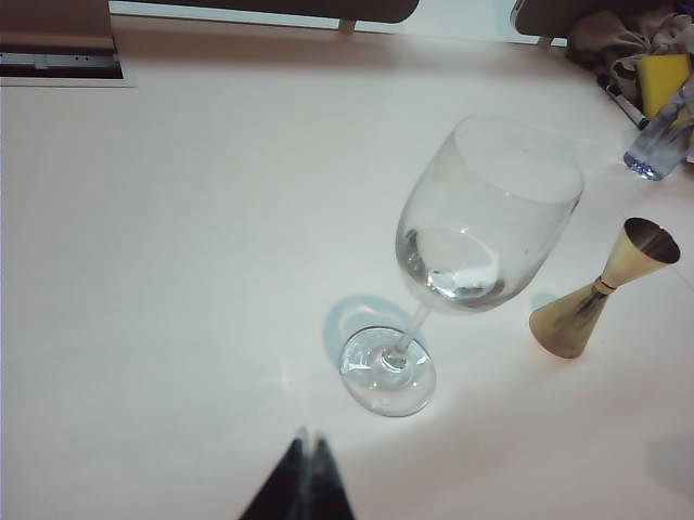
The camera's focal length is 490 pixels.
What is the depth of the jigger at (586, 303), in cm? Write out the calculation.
Physical span ≈ 13.1 cm
Edge pixels: (542, 346), (662, 230)
Span in pixels = sqrt((662 - 542)^2 + (346 - 230)^2) = 167 px
Depth = focal length * physical span / span in pixels = 490 * 13.1 / 167 = 38.4 cm
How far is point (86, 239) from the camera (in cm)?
37.3
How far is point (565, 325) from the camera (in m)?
0.413
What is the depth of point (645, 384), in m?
0.429
